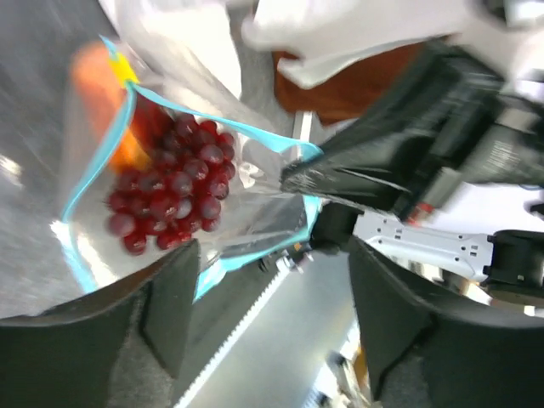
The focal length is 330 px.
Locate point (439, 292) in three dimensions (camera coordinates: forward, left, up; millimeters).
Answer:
(86, -43, -23)

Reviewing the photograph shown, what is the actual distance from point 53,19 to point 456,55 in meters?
0.348

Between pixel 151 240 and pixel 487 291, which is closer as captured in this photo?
pixel 151 240

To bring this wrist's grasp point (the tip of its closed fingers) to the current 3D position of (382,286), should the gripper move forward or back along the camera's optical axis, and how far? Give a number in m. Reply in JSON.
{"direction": "back", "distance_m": 0.048}

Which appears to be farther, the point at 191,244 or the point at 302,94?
the point at 302,94

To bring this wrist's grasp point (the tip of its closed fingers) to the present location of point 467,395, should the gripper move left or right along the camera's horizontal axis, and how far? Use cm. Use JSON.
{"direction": "right", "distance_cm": 3.7}

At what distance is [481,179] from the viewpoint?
20.8 centimetres

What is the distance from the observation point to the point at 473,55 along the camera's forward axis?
0.602 feet

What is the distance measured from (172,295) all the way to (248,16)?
52.1cm

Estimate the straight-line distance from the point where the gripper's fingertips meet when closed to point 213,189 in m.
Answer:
0.129

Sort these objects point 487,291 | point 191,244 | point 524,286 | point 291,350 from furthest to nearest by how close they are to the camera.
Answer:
1. point 291,350
2. point 487,291
3. point 524,286
4. point 191,244

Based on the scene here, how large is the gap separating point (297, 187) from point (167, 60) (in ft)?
0.922

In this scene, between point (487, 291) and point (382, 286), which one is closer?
point (382, 286)

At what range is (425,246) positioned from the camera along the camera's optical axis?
19.41 inches

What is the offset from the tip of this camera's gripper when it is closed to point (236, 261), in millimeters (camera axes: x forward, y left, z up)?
(70, 25, -18)

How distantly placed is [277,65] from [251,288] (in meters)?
0.389

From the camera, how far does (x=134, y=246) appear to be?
262 millimetres

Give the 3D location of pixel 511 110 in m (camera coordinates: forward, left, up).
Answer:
(0.164, -0.116, 0.047)

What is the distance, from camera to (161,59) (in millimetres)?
390

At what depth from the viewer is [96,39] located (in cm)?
34.3

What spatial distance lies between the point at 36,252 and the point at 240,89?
338mm

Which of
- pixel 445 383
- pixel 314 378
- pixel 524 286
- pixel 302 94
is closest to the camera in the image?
pixel 445 383

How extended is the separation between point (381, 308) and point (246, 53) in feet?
1.655

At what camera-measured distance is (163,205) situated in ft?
0.810

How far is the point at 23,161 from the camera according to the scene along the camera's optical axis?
30.1cm

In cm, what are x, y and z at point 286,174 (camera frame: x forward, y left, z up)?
(21.2, -0.6, 1.9)

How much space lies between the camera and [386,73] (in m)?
0.474
